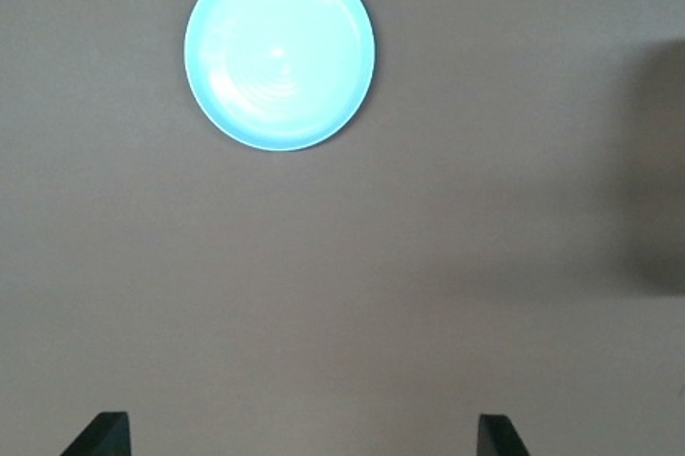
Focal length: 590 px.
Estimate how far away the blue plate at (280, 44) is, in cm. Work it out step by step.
Actual size: about 18.3 cm
Edge pixels: (186, 52), (374, 52)
Apparent size = 374 - 186 = 188 px
Distance = focal length * actual size / apparent size = 590 * 18.3 / 188 = 57.4 cm
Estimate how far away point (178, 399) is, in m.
0.648
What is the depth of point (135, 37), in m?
0.588
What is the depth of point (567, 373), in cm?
62.5
